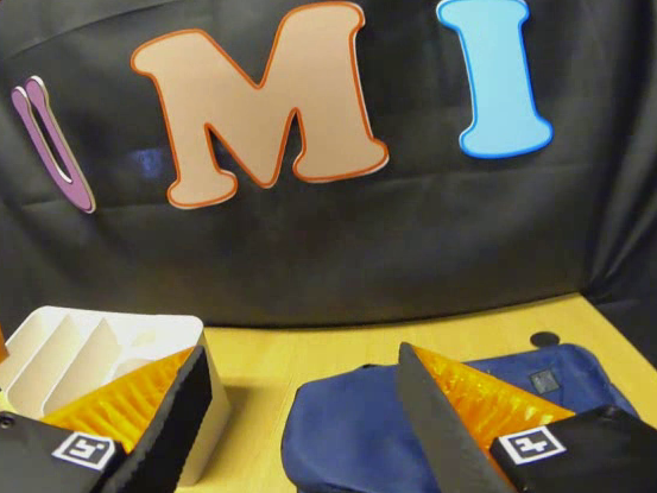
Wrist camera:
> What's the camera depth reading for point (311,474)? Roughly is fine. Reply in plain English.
Around 371mm.
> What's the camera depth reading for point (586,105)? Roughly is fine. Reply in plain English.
Around 521mm.
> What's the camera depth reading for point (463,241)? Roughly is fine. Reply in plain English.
Around 629mm.
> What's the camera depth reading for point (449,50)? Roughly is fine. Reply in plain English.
Around 500mm.
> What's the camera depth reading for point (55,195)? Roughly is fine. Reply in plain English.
Around 600mm.
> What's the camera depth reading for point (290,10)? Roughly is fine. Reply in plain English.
Around 462mm.
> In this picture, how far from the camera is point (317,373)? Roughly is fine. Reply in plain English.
644mm from the camera.
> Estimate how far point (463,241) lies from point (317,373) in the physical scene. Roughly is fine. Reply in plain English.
My estimate is 363mm.
